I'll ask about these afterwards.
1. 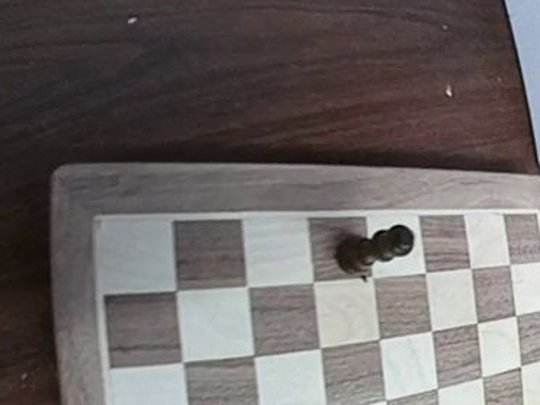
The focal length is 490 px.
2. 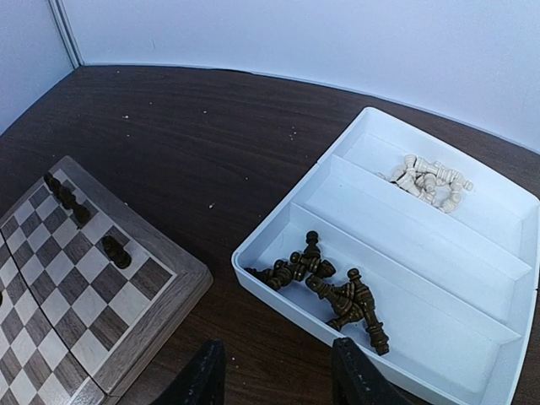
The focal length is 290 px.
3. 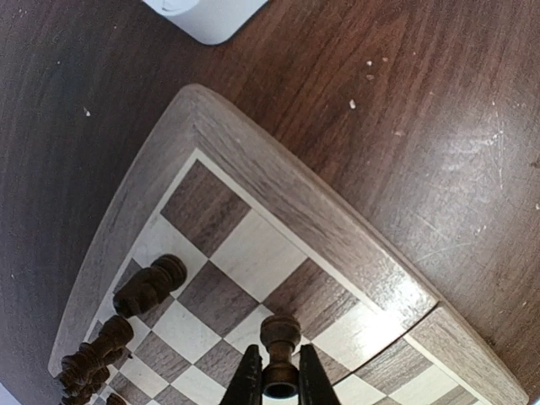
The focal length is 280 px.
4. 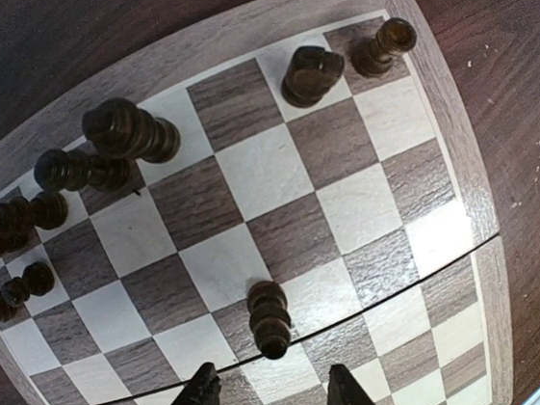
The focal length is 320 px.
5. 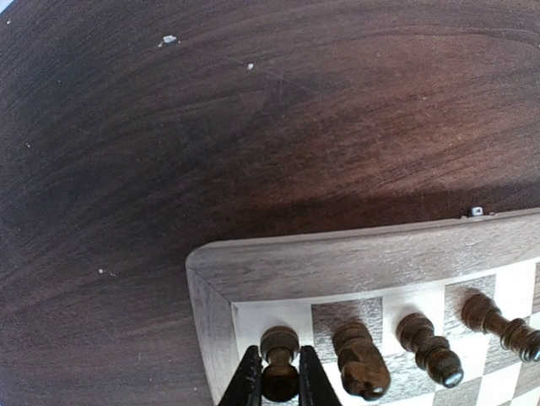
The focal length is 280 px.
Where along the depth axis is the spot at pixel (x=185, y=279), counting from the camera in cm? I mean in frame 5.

The camera is 14.2 cm from the spot at pixel (x=185, y=279).

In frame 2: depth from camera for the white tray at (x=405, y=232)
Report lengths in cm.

Depth: 27.7 cm.

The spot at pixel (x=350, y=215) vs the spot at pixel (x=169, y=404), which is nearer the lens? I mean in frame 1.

Going with the spot at pixel (x=169, y=404).

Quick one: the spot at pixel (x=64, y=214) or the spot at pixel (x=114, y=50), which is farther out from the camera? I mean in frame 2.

The spot at pixel (x=114, y=50), it's more distant.

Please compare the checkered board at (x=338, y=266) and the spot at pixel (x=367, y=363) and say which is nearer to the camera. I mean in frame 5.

The spot at pixel (x=367, y=363) sits closer.

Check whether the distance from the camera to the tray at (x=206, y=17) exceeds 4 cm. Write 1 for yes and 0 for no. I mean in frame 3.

1

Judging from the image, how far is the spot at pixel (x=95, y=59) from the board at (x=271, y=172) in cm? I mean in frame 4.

My estimate is 11.2 cm.

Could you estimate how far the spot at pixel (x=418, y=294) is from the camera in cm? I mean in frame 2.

The depth is 23.2 cm.

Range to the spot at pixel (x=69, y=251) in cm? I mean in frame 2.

Maybe 24.1 cm.

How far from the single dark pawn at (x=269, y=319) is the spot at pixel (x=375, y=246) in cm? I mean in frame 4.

It's about 6.0 cm.

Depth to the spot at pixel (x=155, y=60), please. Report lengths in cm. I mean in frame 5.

Its depth is about 13.8 cm.

